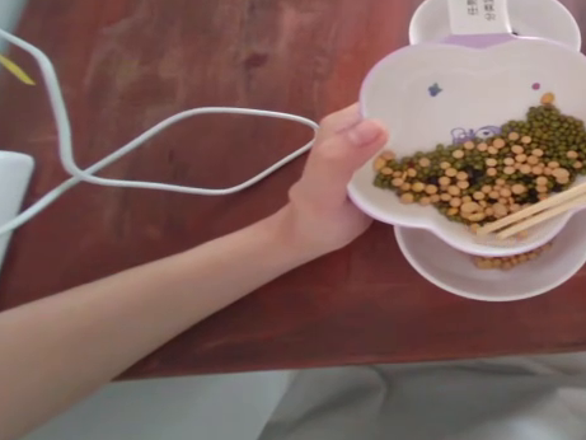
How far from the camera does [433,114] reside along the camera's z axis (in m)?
0.207

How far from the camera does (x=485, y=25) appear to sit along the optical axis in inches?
5.84

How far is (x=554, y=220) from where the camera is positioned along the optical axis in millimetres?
185

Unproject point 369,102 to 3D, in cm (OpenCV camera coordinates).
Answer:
(2.8, -6.8, 18.2)

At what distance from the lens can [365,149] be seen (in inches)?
6.85

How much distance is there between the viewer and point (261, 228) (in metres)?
0.267

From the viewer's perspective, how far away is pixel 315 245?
0.797 feet

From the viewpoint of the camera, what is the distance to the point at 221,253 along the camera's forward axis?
0.270 m

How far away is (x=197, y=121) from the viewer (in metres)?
0.338

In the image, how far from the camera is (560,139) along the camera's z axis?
18.8 centimetres
